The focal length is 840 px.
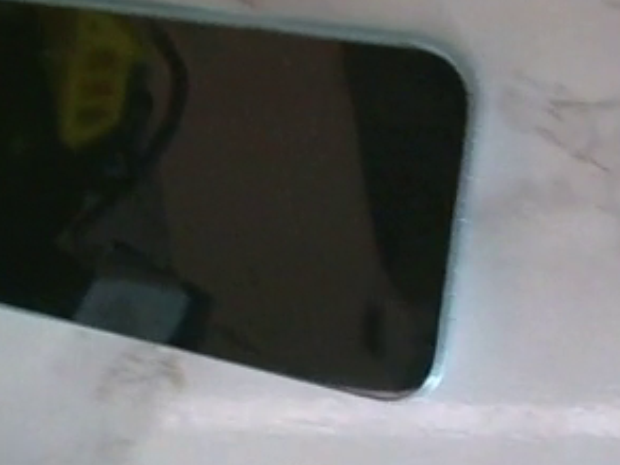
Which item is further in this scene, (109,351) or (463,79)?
(109,351)

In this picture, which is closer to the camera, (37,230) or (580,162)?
(580,162)

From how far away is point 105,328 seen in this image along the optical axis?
0.190 m

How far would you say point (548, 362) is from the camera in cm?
17.3

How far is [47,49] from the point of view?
6.88 inches

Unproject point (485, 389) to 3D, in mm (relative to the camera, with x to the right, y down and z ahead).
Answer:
(37, 33, 179)

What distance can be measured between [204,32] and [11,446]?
4.92 inches

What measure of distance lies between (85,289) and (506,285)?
9.2 cm

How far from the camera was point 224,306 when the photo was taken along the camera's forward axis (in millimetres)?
181

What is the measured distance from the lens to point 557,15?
0.155 metres

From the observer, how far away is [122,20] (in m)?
0.168

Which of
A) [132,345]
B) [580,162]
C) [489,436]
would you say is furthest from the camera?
[132,345]

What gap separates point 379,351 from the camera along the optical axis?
179 mm

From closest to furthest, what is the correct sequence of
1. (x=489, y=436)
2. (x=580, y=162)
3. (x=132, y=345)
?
(x=580, y=162) < (x=489, y=436) < (x=132, y=345)

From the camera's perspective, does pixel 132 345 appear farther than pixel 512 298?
Yes

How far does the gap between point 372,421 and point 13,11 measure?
118 mm

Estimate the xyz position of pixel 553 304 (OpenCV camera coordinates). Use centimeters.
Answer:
(5.0, 1.5, 17.0)

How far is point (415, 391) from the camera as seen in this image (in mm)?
183

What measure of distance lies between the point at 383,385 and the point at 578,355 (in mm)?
42

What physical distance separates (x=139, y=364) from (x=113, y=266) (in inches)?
1.17

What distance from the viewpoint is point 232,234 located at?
0.175 metres

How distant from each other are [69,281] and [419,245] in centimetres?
8.0

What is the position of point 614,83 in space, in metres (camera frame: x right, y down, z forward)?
(0.057, -0.028, 0.155)
